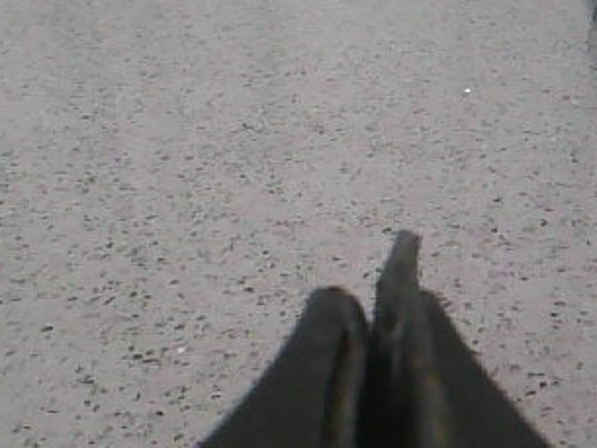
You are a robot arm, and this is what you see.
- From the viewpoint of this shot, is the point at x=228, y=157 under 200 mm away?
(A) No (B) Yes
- A
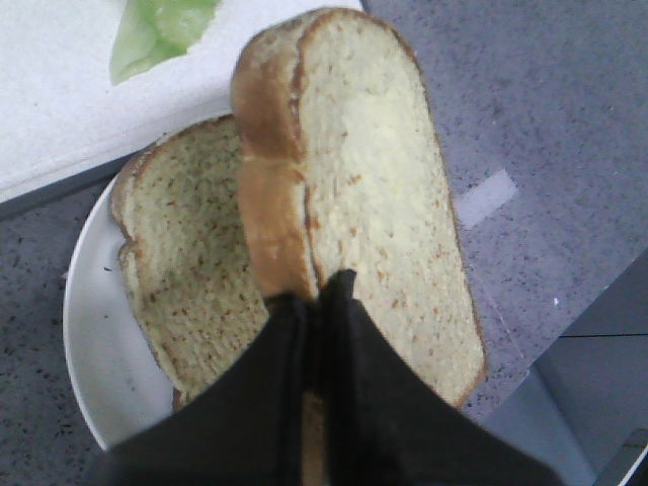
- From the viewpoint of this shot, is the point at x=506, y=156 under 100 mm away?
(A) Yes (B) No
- B
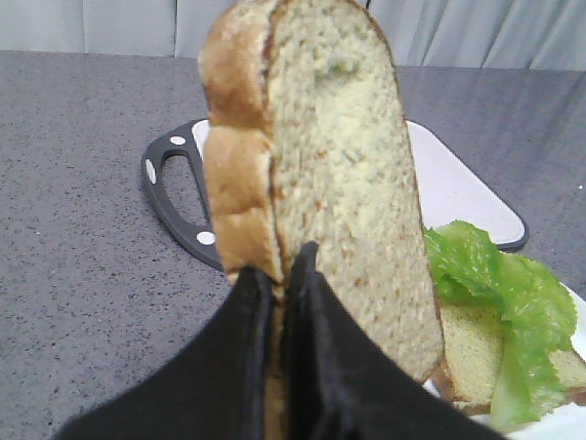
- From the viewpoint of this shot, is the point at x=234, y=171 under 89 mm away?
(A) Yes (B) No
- B
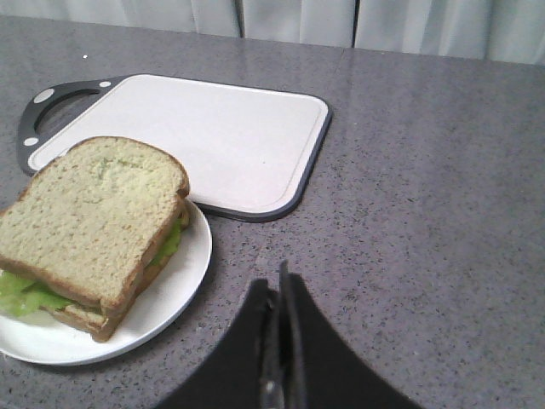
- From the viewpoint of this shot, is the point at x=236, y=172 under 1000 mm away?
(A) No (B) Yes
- B
